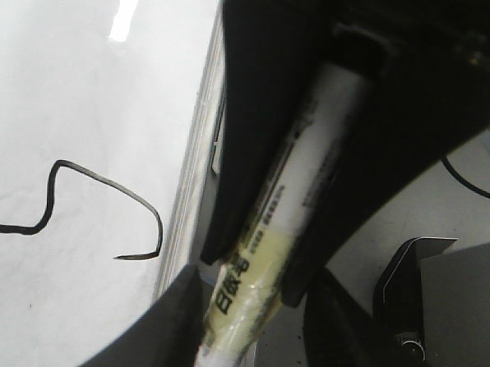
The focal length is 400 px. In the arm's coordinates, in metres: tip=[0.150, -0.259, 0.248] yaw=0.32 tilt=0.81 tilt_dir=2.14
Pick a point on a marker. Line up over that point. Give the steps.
Marker: pixel (246, 295)
Where the gripper would land: (255, 295)
Gap right in the image ≈ 0.000 m
Gap up in the image ≈ -0.001 m
Image right, in the arm's axes = (cos(yaw), sin(yaw)) = (cos(0.32), sin(0.32)) = (0.949, 0.315)
Image up, in the arm's axes = (-sin(yaw), cos(yaw)) = (-0.315, 0.949)
Move = gap right × image right + gap up × image up = 0.000 × (0.949, 0.315) + (-0.001) × (-0.315, 0.949) = (0.000, -0.001) m
Target = tip + move = (0.150, -0.259) + (0.000, -0.001) = (0.150, -0.260) m
Length of the move = √(0.000² + (-0.001)²) = 0.001 m
Lined up before moving (within 0.02 m)? 0.001 < 0.02, so yes
